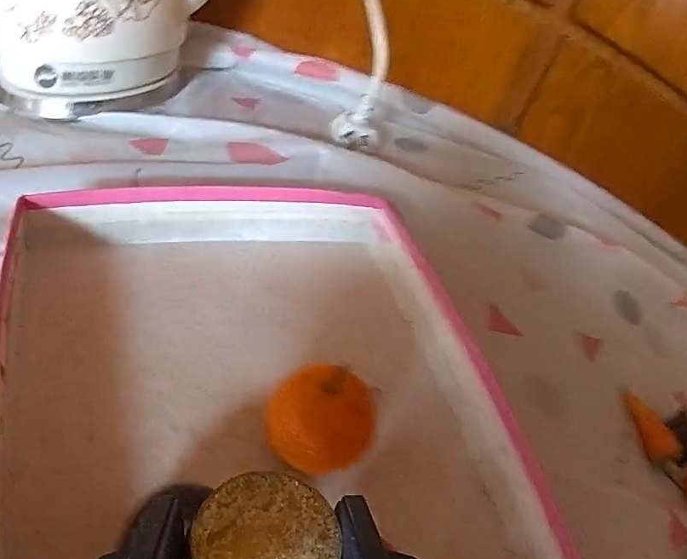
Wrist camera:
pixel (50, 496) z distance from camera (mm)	141
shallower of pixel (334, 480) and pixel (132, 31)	pixel (334, 480)
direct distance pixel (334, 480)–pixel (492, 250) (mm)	212
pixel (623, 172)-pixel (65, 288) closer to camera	pixel (65, 288)
